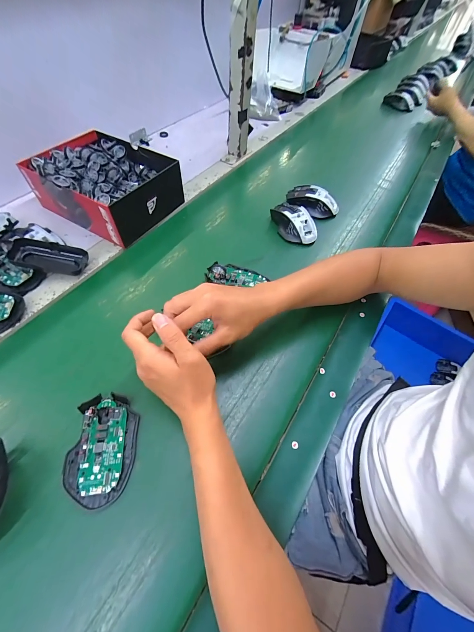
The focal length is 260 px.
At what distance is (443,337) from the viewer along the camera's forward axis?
104.7 cm

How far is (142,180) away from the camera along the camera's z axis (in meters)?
0.564

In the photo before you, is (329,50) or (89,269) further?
(329,50)

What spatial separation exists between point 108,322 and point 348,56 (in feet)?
4.603

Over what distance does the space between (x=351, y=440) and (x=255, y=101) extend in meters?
0.994

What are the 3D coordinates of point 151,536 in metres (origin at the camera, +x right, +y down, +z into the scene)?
(-0.089, 0.227, 0.273)

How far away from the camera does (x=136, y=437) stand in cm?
32.0

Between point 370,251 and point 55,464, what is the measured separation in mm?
497

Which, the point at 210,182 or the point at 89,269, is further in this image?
the point at 210,182

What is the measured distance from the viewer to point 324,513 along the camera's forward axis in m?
0.411

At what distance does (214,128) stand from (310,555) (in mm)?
1045

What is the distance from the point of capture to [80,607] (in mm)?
242

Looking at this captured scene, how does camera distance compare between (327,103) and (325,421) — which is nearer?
(325,421)

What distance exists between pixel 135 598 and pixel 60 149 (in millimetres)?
689

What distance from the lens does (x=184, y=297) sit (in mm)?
310

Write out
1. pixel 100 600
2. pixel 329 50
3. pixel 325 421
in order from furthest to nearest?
pixel 329 50 > pixel 325 421 > pixel 100 600

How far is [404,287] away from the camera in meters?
0.369

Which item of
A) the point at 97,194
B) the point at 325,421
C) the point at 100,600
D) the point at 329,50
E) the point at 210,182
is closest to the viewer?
the point at 100,600

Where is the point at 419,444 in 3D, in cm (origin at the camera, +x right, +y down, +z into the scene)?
(23.4, 16.4, 34.0)

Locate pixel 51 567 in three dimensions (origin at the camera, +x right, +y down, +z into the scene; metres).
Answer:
(-0.178, 0.242, 0.254)

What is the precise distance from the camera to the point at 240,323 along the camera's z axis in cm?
30.7

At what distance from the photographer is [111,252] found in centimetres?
49.0

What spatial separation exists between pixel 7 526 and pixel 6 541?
1.3 cm
